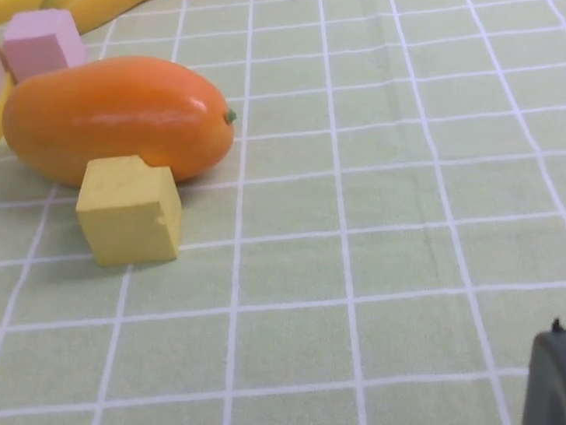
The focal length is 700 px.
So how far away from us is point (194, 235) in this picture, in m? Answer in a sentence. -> It's about 0.316 metres away.
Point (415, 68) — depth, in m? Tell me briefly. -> 0.393 metres from the camera.
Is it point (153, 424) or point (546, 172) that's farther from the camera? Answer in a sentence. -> Point (546, 172) is farther.
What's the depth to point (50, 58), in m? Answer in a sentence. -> Its depth is about 0.406 metres.
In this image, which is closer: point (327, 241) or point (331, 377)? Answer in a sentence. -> It looks like point (331, 377) is nearer.
